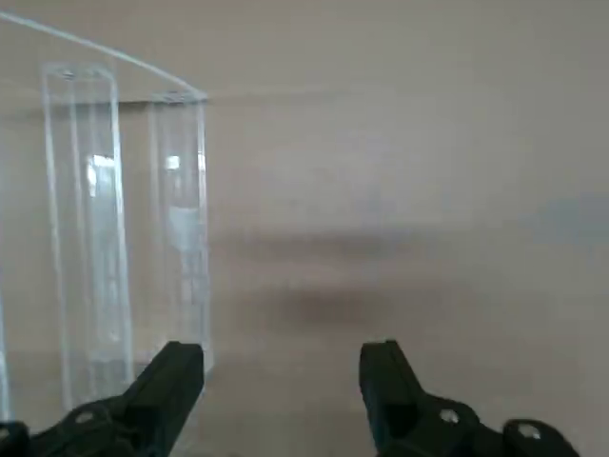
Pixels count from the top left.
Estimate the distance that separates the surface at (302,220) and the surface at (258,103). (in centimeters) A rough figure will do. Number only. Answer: 14
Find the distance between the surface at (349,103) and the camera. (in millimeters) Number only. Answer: 400
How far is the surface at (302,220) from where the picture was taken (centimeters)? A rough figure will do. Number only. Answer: 42
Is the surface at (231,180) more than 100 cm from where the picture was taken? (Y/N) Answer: N.
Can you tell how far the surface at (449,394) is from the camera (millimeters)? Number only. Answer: 423
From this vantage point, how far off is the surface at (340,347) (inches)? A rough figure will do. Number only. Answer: 17
